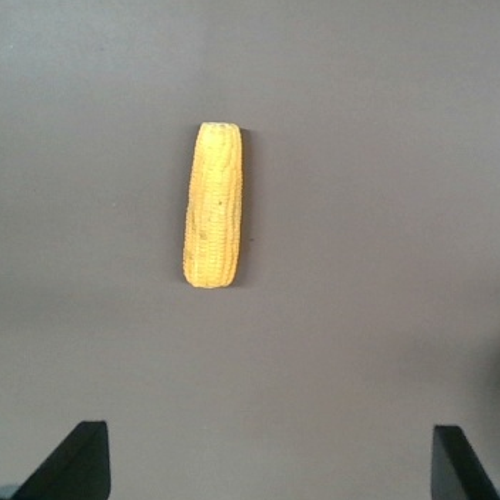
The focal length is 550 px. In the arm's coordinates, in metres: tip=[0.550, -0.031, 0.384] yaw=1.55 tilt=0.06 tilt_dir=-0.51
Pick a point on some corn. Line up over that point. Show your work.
Corn: at (215, 225)
Spot straight below the gripper: (308, 231)
Gap right in the picture: about -0.083 m
Gap up in the picture: about 0.014 m
Picture right, in the arm's axes = (cos(yaw), sin(yaw)) = (cos(1.55), sin(1.55)) = (0.021, 1.000)
Picture up, in the arm's axes = (-sin(yaw), cos(yaw)) = (-1.000, 0.021)
Move = gap right * picture right + gap up * picture up = -0.083 * (0.021, 1.000) + 0.014 * (-1.000, 0.021) = (-0.016, -0.083) m
New position = tip + move = (0.550, -0.031) + (-0.016, -0.083) = (0.534, -0.114) m
Distance to move = sqrt((-0.016)^2 + (-0.083)^2) = 0.085 m
Lined up to begin with (within 0.02 m)? 0.085 >= 0.02, so no
